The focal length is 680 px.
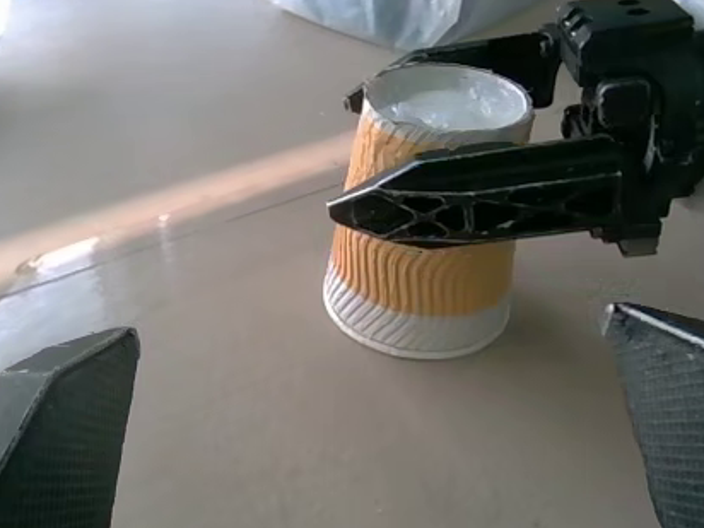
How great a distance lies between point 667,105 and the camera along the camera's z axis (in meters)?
0.185

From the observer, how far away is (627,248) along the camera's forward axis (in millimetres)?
217

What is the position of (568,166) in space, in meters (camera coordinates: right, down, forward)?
(0.058, -0.026, 0.186)

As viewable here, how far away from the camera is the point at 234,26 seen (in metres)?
0.517

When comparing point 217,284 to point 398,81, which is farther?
point 217,284

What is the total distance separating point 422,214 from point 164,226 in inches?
5.94

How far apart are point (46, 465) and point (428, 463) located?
0.507 feet

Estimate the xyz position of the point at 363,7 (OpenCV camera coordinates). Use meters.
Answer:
(0.007, -0.178, 0.480)

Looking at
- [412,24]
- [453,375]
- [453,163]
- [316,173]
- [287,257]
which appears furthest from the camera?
[412,24]

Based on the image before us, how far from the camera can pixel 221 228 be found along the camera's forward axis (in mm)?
306

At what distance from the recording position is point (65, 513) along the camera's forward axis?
7.0cm

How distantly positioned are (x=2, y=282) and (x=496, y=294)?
0.198 m

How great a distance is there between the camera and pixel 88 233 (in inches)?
11.81

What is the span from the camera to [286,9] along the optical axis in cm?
53.9

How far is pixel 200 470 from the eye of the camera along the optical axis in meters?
0.200

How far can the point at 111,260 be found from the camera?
0.284 metres

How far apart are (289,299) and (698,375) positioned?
19.7 cm

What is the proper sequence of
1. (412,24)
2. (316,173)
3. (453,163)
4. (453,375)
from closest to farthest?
(453,163) → (453,375) → (316,173) → (412,24)

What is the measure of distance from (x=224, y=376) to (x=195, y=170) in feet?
0.490

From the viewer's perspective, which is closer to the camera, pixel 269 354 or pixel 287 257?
pixel 269 354

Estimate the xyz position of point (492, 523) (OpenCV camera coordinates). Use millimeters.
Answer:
(40, 74, 190)

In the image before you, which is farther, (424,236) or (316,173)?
(316,173)

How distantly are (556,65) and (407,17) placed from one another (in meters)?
0.239
